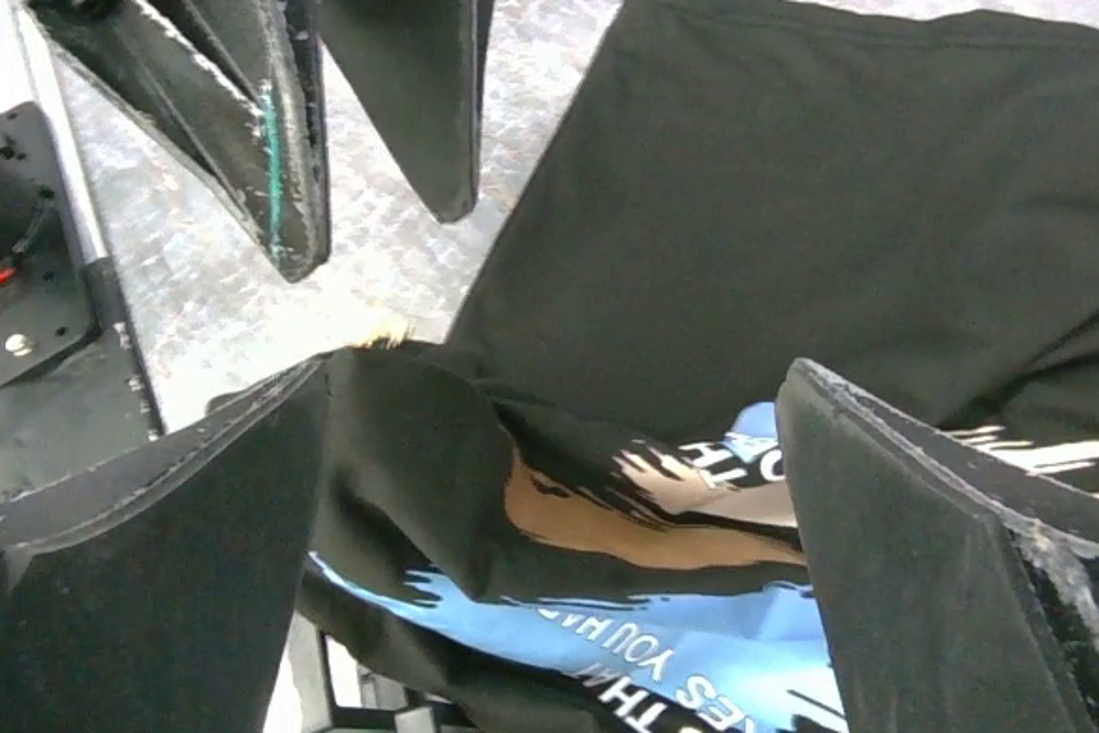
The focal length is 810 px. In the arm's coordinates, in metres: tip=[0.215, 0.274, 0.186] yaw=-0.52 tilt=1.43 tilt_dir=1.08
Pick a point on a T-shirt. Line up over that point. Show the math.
T-shirt: at (897, 207)
Spot straight below the gripper: (637, 538)
Gap right in the picture: about 0.113 m
Gap up in the picture: about 0.142 m
Picture right, in the arm's axes = (cos(yaw), sin(yaw)) = (cos(-0.52), sin(-0.52)) = (0.868, -0.497)
Picture up, in the arm's axes = (-sin(yaw), cos(yaw)) = (0.497, 0.868)
Move = gap right * picture right + gap up * picture up = 0.113 * (0.868, -0.497) + 0.142 * (0.497, 0.868) = (0.169, 0.067) m
Goal = tip + move = (0.215, 0.274) + (0.169, 0.067) = (0.384, 0.341) m
Distance to move = sqrt(0.169^2 + 0.067^2) = 0.182 m
Already lined up (within 0.02 m)? 0.182 >= 0.02, so no
